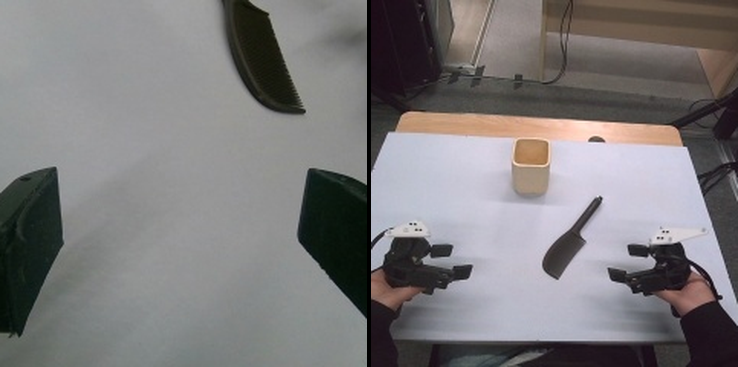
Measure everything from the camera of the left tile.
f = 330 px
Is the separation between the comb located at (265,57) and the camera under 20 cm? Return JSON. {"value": false}
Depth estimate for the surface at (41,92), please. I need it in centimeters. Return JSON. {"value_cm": 16.6}
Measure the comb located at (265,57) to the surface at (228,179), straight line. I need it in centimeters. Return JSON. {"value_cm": 12.3}
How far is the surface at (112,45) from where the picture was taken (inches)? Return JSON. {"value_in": 8.1}
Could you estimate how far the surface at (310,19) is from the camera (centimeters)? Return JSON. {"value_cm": 34.5}
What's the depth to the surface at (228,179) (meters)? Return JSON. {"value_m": 0.198}
